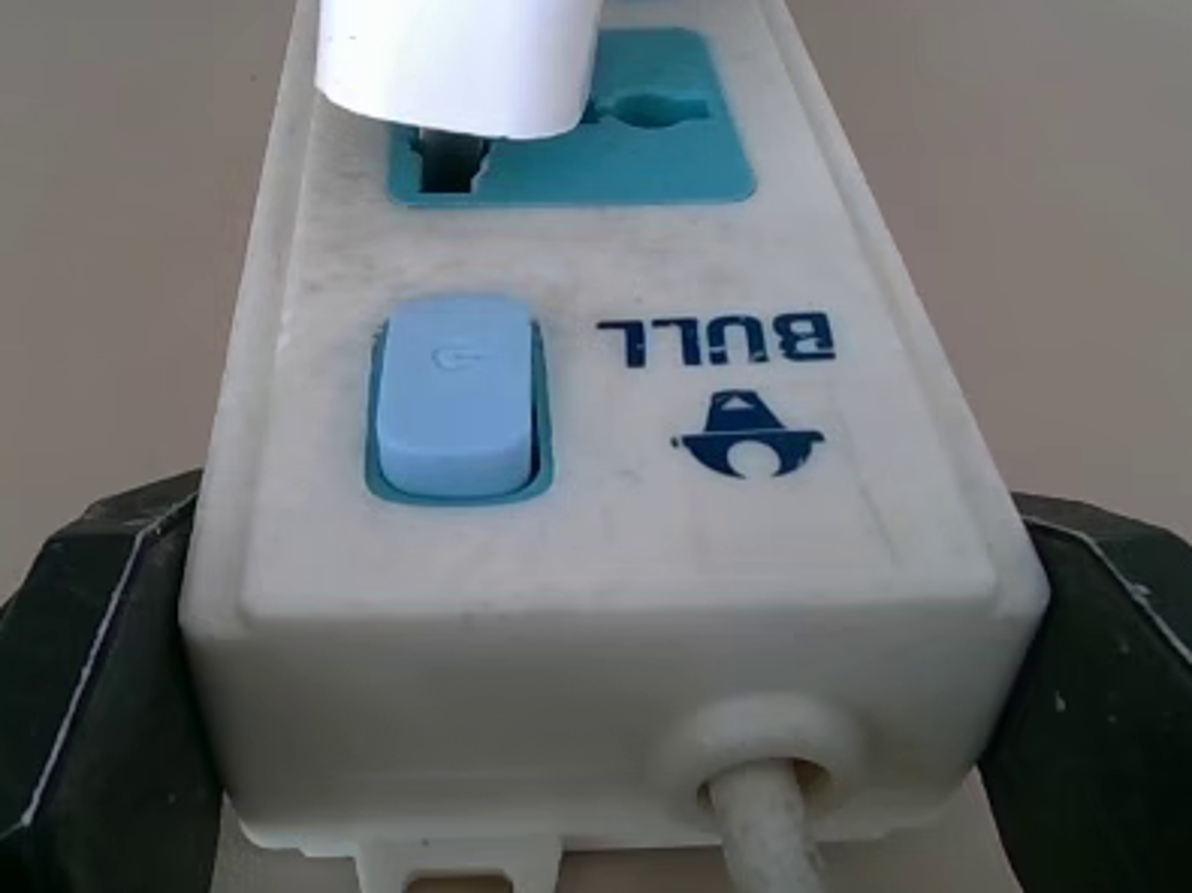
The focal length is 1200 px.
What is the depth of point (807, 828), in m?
0.079
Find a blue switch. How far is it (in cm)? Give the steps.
Pixel: (454, 429)
Edges: (375, 398), (532, 398)
Size in the image = 532 - 375 = 157 px
Real size ≈ 1.0 cm
Distance = focal length · real size / size in the image = 1200 · 1.0 / 157 = 7.6 cm
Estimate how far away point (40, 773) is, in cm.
6.0
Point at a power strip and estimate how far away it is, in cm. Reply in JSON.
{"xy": [755, 550], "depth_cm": 7.5}
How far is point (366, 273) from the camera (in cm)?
9.4
